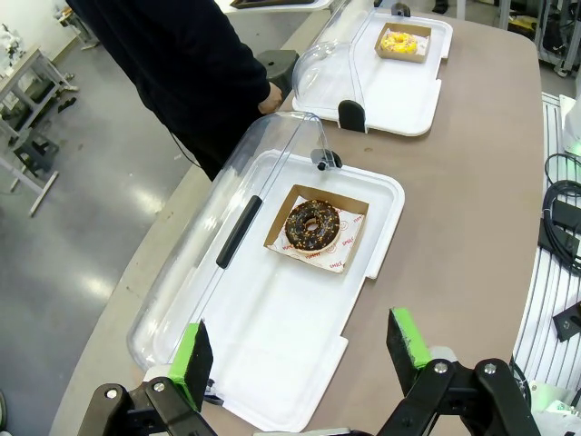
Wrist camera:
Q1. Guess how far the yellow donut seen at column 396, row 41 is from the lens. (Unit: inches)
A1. 27.8 inches

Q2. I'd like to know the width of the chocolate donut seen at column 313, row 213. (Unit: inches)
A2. 3.5 inches

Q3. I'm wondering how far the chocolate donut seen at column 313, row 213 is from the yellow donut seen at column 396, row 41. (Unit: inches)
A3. 20.3 inches

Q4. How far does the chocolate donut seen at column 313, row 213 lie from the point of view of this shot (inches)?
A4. 21.6 inches

